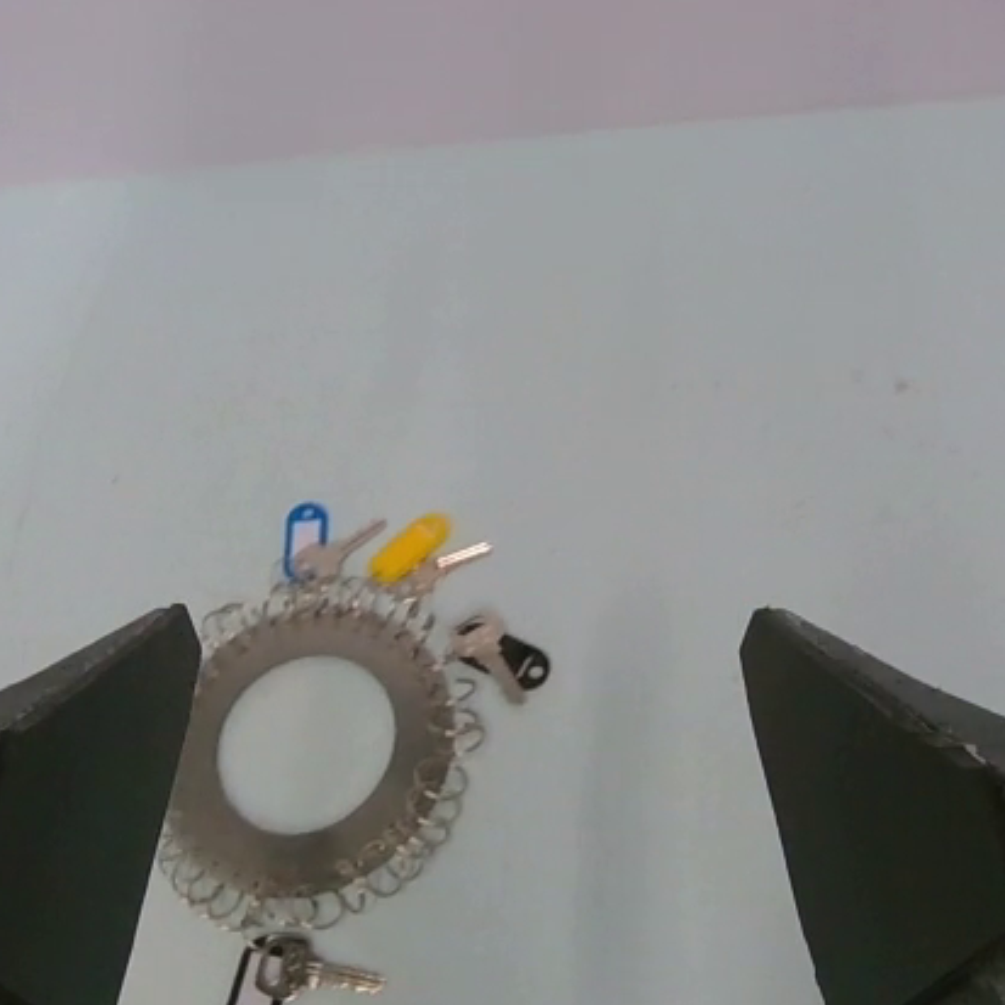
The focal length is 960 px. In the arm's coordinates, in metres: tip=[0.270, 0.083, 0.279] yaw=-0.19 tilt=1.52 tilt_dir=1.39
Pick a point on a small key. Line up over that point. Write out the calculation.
Small key: at (322, 560)
Where the gripper would land: (623, 971)
Error right in the picture ≈ -0.139 m
Error up in the picture ≈ 0.206 m
Picture right, in the arm's axes = (cos(yaw), sin(yaw)) = (cos(-0.19), sin(-0.19)) = (0.982, -0.189)
Picture up, in the arm's axes = (-sin(yaw), cos(yaw)) = (0.189, 0.982)
Move = error right · picture right + error up · picture up = -0.139 · (0.982, -0.189) + 0.206 · (0.189, 0.982) = (-0.098, 0.229) m
Goal = tip + move = (0.270, 0.083) + (-0.098, 0.229) = (0.172, 0.312) m
Distance to move = √((-0.098)² + 0.229²) = 0.249 m
Lined up before moving (within 0.02 m)? 0.249 ≥ 0.02, so no
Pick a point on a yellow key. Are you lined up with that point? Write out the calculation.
Yellow key: at (424, 536)
Where the gripper would land: (623, 971)
Error right in the picture ≈ -0.084 m
Error up in the picture ≈ 0.212 m
Picture right, in the arm's axes = (cos(yaw), sin(yaw)) = (cos(-0.19), sin(-0.19)) = (0.982, -0.189)
Picture up, in the arm's axes = (-sin(yaw), cos(yaw)) = (0.189, 0.982)
Move = error right · picture right + error up · picture up = -0.084 · (0.982, -0.189) + 0.212 · (0.189, 0.982) = (-0.042, 0.224) m
Goal = tip + move = (0.270, 0.083) + (-0.042, 0.224) = (0.228, 0.307) m
Distance to move = √((-0.042)² + 0.224²) = 0.228 m
Lined up (within 0.02 m)? 0.228 ≥ 0.02, so no
